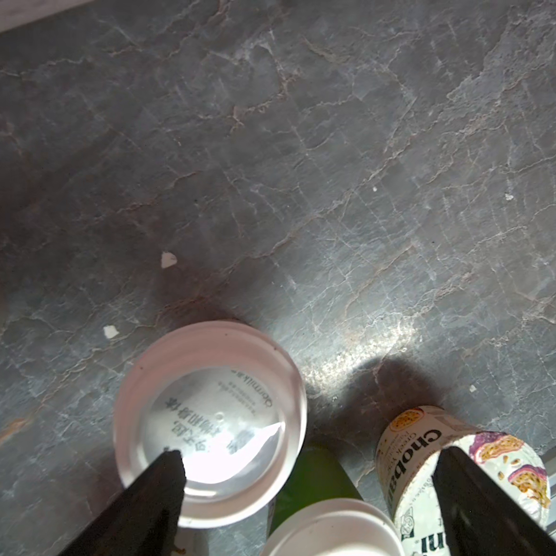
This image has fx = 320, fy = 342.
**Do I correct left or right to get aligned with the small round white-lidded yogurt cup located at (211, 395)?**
left

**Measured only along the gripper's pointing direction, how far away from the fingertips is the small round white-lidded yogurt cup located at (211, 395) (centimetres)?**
2.4

